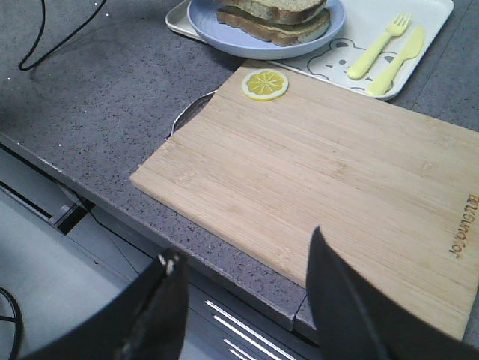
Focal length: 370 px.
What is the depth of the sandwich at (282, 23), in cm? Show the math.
True size ≈ 15.6 cm
Endpoints: (220, 23), (328, 23)
Size in pixels = 328 - 220 = 108 px
Distance = focal length * true size / size in pixels = 370 * 15.6 / 108 = 53.4 cm
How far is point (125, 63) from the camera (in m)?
0.549
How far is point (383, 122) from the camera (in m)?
0.411
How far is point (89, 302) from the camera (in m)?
1.194
